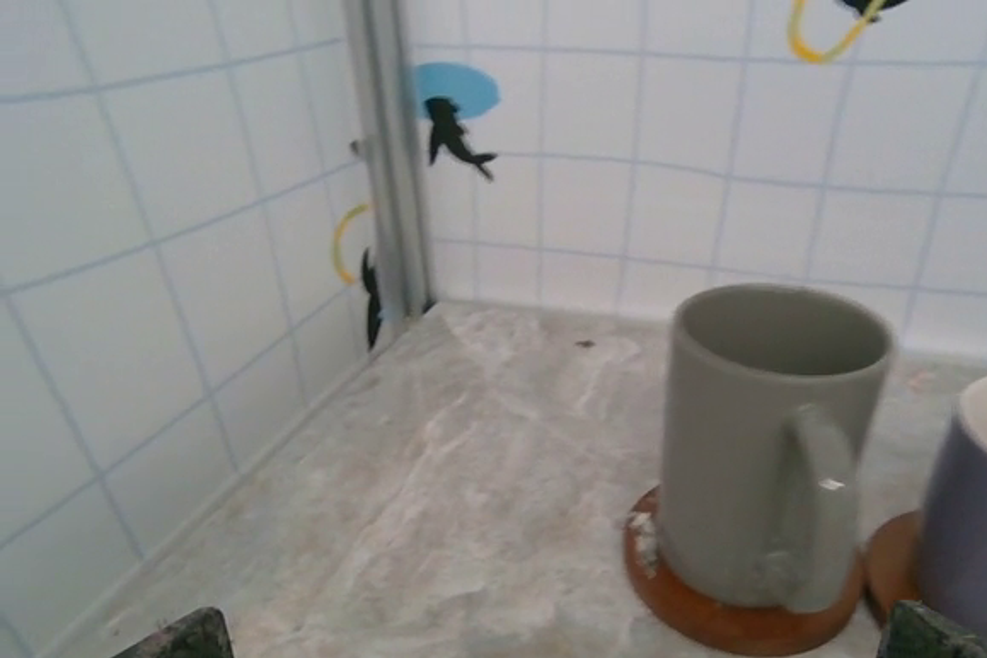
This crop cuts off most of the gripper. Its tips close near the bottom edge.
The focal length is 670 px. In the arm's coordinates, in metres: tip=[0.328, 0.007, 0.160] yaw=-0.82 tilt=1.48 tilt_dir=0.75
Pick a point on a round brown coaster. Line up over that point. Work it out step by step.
Round brown coaster: at (716, 619)
Going straight down, the gripper lands: below the image
Offset right in the image ≈ 0.069 m
Offset up in the image ≈ 0.126 m
Image right, in the arm's axes = (cos(yaw), sin(yaw)) = (cos(-0.82), sin(-0.82)) = (0.682, -0.731)
Image up, in the arm's axes = (-sin(yaw), cos(yaw)) = (0.731, 0.682)
Move = offset right × image right + offset up × image up = 0.069 × (0.682, -0.731) + 0.126 × (0.731, 0.682) = (0.139, 0.035) m
Goal = tip + move = (0.328, 0.007) + (0.139, 0.035) = (0.467, 0.042) m
Distance to move = √(0.139² + 0.035²) = 0.143 m
Lined up to begin with (within 0.02 m)? 0.143 ≥ 0.02, so no
